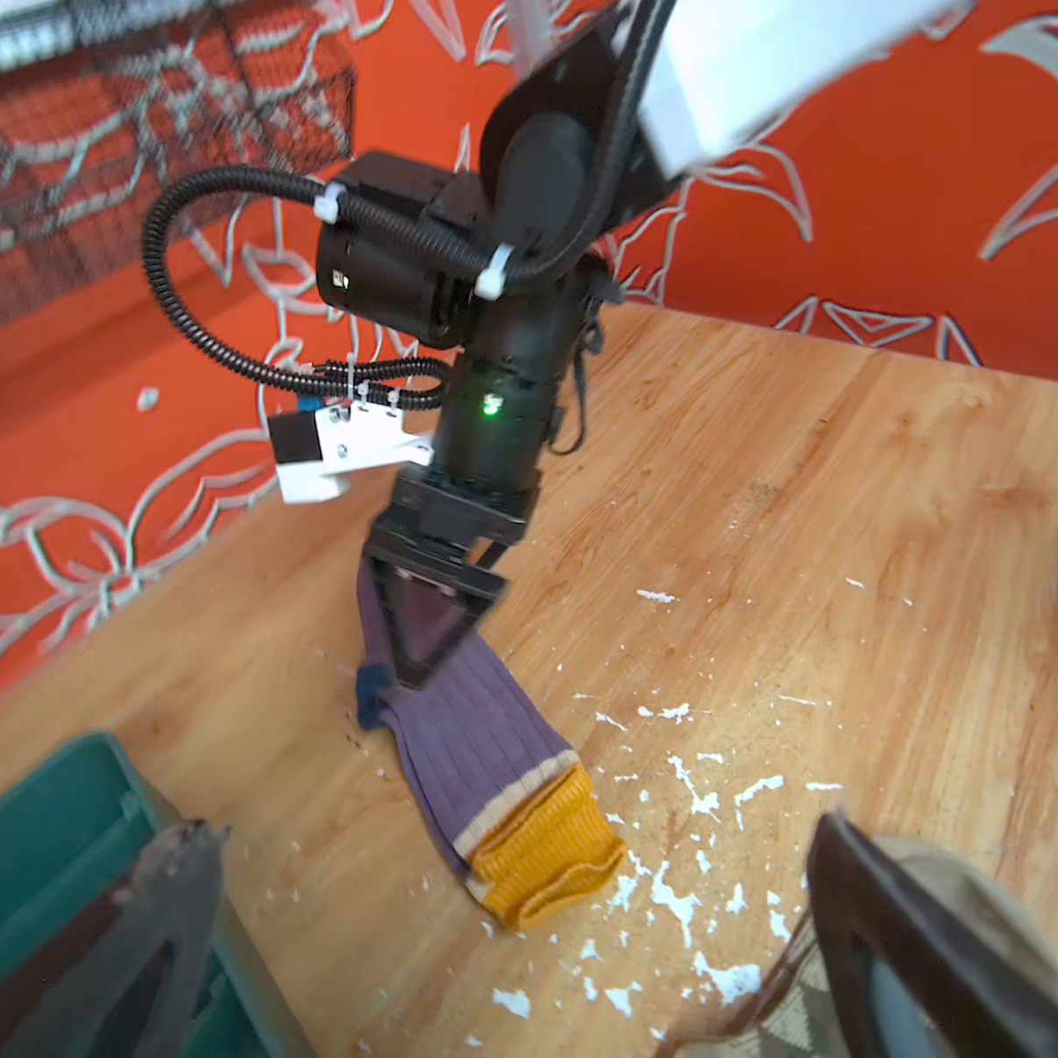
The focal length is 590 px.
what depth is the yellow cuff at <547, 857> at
I'd estimate 0.333 meters.
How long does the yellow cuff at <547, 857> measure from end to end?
It comes to about 0.080 meters.
